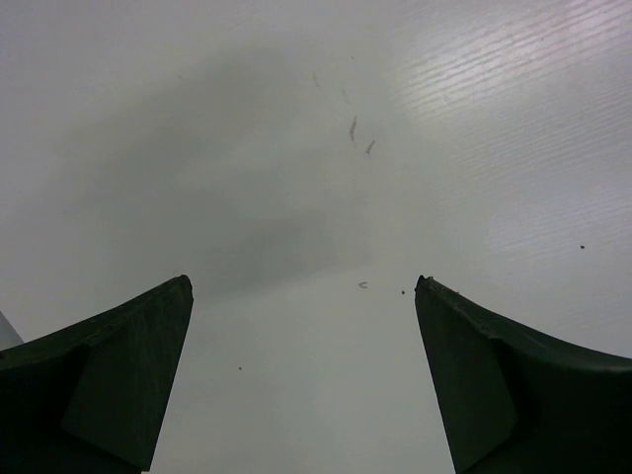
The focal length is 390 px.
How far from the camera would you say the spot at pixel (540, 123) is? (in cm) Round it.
~25 cm.

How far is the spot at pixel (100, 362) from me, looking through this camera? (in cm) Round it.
~9 cm.

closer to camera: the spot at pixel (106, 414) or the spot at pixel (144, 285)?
The spot at pixel (106, 414).

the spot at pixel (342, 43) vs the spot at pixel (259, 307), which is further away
The spot at pixel (259, 307).

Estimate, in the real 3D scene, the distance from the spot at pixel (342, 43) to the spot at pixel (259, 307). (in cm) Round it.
~20 cm.

